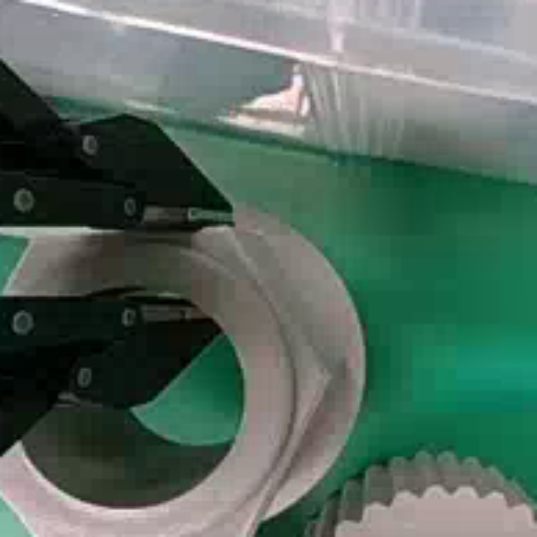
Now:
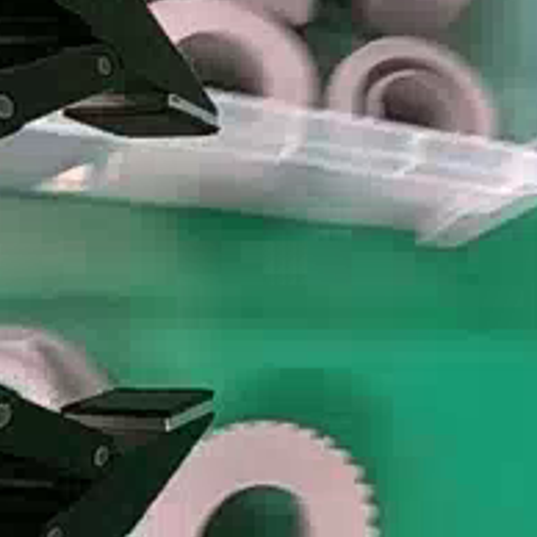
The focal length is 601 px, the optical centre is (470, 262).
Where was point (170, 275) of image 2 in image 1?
[364, 248]
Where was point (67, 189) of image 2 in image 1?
[255, 125]
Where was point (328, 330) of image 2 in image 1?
out of view
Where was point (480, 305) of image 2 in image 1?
out of view
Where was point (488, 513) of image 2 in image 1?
out of view
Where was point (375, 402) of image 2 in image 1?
out of view
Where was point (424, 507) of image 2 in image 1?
out of view
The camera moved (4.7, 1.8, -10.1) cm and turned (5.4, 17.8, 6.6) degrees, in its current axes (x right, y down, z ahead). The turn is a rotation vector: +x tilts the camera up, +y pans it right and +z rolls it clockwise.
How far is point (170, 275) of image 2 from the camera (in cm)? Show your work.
In image 1: (364, 248)
Lens distortion: small
Corrected for the turn = (364, 248) rotated by (-5.4, -17.8, -6.6) degrees = (155, 332)
Parallax in y = 332 - 275 = 57 px
Pixels from centre = 332 - 262 = 70 px
Depth = (focal length × move down - pixels from centre × move ahead) / parallax = (601 × 1.8 - 70 × (-10.1)) / 57 = (1081.8 - (-707)) / 57 = 1788.8 / 57 = 31.4 cm
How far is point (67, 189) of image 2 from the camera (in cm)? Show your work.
In image 1: (255, 125)
Lens distortion: small
Corrected for the turn = (255, 125) rotated by (-5.4, -17.8, -6.6) degrees = (1, 206)
Parallax in x = 1 - 67 = -66 px
Pixels from centre = 1 - 470 = -469 px
Depth = (focal length × move right - pixels from centre × move ahead) / parallax = (601 × 4.7 - (-469) × (-10.1)) / (-66) = (2824.7 - 4736.9) / (-66) = -1912.2 / (-66) = 29.0 cm
